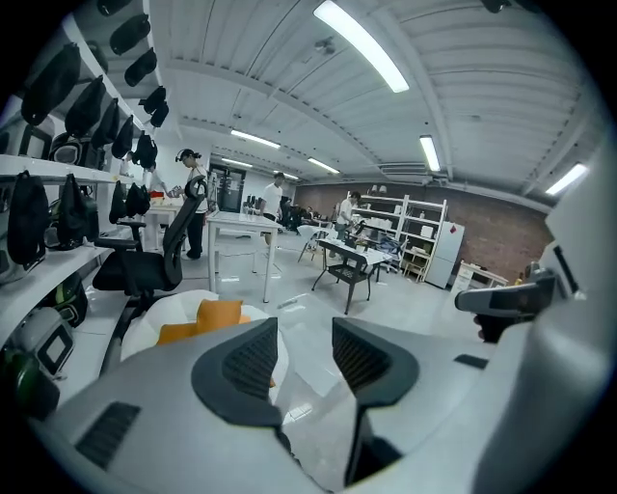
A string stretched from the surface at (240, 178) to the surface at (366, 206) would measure 200.6 in.
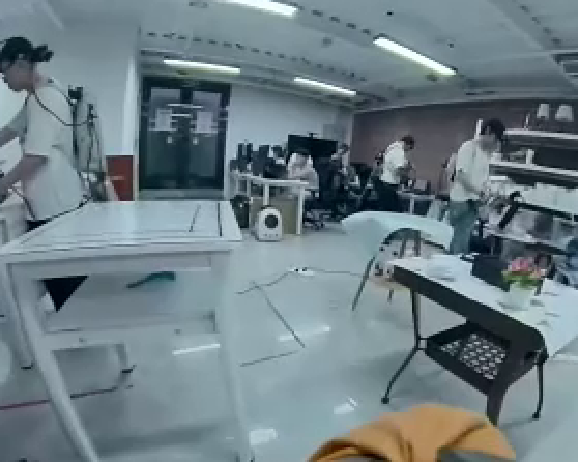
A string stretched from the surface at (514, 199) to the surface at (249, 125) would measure 192.7 in.
